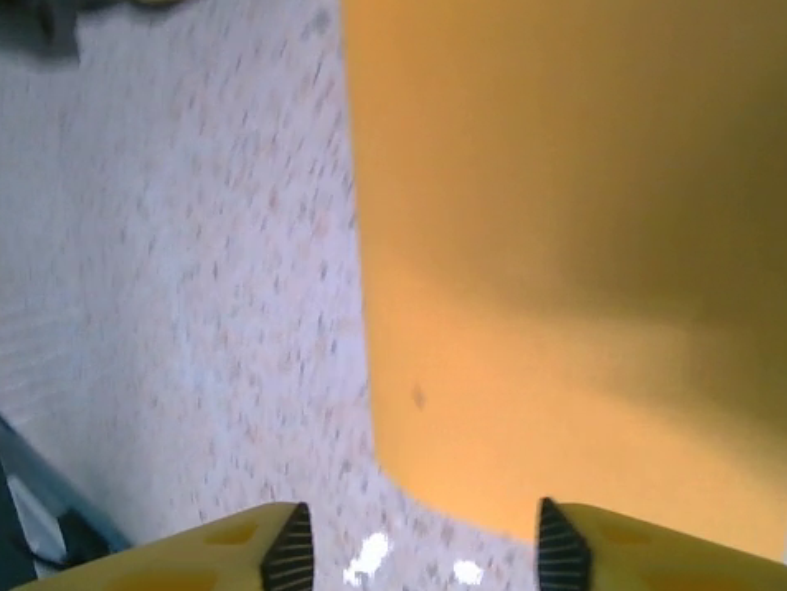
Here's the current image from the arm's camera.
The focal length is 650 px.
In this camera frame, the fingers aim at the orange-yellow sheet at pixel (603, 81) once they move up.
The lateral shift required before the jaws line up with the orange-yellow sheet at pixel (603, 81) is 0.03 meters right.
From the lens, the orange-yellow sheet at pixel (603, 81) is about 0.10 meters away.
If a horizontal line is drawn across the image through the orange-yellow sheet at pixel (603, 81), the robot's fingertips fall below it.
